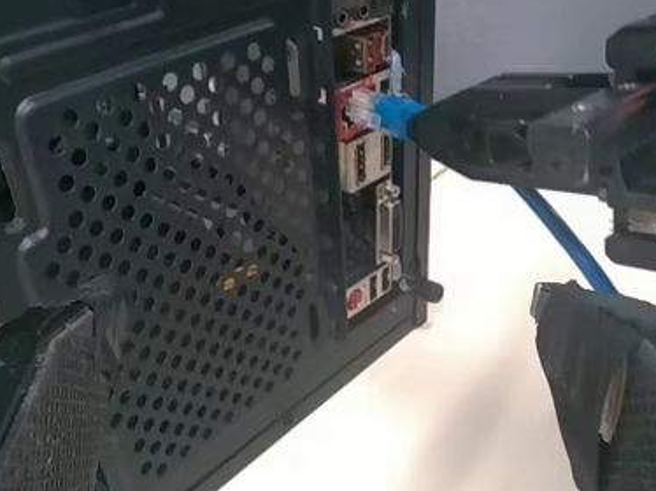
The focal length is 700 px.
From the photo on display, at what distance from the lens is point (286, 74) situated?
0.719ft

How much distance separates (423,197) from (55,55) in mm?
186

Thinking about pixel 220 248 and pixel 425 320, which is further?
pixel 425 320

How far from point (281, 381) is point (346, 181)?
8.1 centimetres

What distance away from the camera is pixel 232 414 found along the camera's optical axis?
253 millimetres

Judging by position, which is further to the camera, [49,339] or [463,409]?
[463,409]

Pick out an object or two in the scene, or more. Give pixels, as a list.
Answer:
- mesh vent (188, 263)

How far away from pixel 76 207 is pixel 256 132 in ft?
0.212

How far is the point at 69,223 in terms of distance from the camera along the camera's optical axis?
0.178 metres

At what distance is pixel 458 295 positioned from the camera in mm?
359

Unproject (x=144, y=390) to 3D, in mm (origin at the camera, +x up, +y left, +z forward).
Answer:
(-46, 58, 213)

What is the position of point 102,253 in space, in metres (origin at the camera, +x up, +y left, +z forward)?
(-0.002, 0.062, 0.187)

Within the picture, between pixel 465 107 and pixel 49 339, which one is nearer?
pixel 49 339

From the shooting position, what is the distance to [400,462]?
10.67 inches

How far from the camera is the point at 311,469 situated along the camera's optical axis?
0.269 metres

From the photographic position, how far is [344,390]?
0.305 m

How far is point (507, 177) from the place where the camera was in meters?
0.195

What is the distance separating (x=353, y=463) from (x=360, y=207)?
0.329 feet
